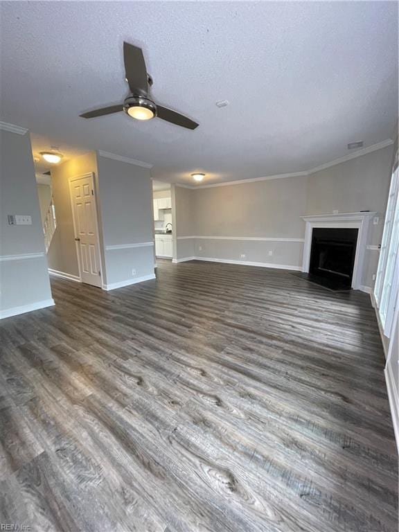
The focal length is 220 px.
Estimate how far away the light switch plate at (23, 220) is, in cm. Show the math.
Edge pixels: (14, 220), (32, 220)
Physical span ~ 24.6 cm
Span in the image = 32 - 14 = 18 px
Distance from the camera = focal length * physical span / span in the image = 220 * 24.6 / 18 = 300.7 cm
